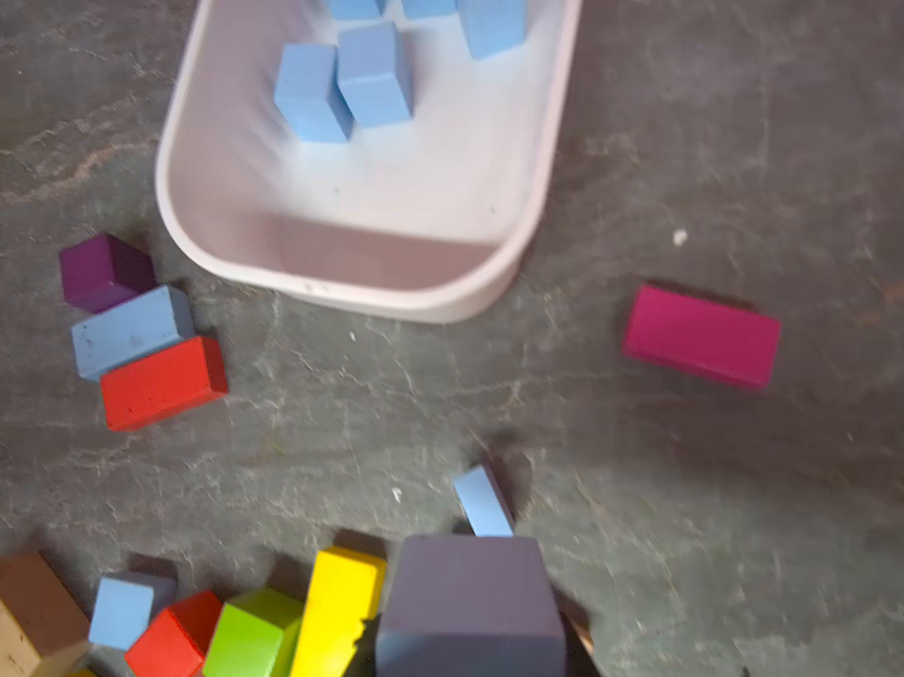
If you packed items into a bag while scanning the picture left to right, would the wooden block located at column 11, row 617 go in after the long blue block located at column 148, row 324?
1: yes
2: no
2
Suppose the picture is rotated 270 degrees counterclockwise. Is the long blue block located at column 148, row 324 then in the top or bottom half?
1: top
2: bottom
1
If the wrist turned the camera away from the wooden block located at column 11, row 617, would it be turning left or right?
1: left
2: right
2
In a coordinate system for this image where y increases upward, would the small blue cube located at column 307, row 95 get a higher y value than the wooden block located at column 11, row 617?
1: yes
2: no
1
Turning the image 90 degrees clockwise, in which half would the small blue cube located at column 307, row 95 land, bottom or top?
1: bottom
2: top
2
